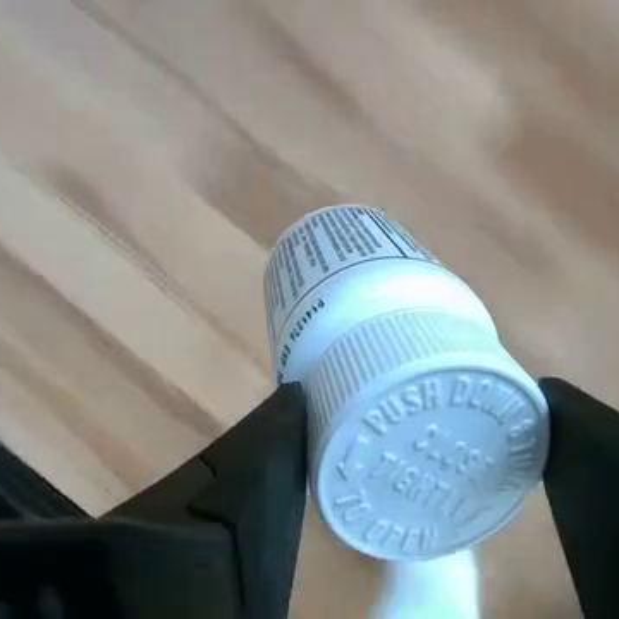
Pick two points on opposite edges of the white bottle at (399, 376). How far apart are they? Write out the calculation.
Actual size ~ 3.4 cm
Opposite edges: (308, 404), (501, 346)
Size in the image = sqrt((501 - 308)**2 + (404 - 346)**2) = 202 px
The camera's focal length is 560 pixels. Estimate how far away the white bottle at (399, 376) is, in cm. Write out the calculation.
Depth = focal length * actual size / size in the image = 560 * 3.4 / 202 = 9.4 cm
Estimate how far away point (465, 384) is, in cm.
8.7
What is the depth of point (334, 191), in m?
0.270
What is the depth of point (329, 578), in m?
0.305
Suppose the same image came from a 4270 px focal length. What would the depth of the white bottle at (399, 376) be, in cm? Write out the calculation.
Depth = focal length * actual size / size in the image = 4270 * 3.4 / 202 = 71.9 cm
